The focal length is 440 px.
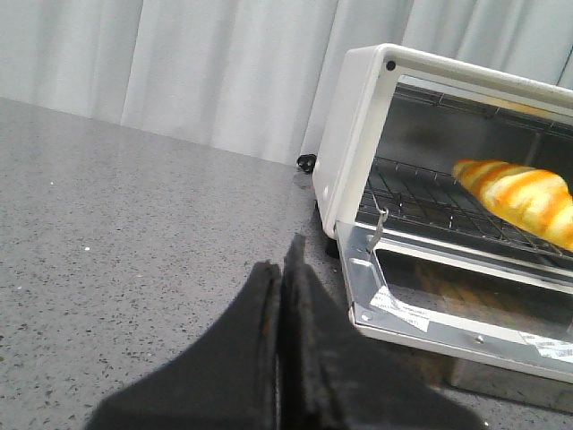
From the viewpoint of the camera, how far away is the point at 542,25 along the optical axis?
0.701m

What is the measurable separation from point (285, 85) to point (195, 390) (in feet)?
2.386

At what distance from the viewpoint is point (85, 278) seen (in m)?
0.303

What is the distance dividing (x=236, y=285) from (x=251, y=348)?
0.274m

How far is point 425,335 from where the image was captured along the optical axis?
0.272 m

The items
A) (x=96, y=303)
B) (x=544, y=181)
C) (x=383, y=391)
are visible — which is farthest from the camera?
(x=544, y=181)

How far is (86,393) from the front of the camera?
0.212m

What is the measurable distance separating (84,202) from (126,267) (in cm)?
13.1

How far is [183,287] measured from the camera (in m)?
0.322

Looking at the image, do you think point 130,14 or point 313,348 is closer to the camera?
point 313,348

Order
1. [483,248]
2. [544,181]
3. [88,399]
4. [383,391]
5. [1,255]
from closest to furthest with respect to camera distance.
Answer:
[383,391], [88,399], [1,255], [544,181], [483,248]

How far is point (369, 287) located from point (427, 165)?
0.358m

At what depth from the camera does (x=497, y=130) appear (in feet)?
1.962

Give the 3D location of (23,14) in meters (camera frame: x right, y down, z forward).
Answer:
(-0.420, -0.287, 0.705)

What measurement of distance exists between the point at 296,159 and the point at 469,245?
1.333ft

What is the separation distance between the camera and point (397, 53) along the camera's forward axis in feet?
1.183

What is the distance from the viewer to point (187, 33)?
28.42 inches

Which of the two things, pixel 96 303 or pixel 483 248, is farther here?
pixel 483 248

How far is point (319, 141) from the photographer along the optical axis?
30.67 inches

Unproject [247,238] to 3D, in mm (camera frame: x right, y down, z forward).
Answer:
(-39, 43, 435)

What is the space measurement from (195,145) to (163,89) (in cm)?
10.8

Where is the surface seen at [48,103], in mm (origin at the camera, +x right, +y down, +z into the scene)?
(-405, -156, 752)

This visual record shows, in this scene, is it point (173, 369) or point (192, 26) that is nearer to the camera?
point (173, 369)
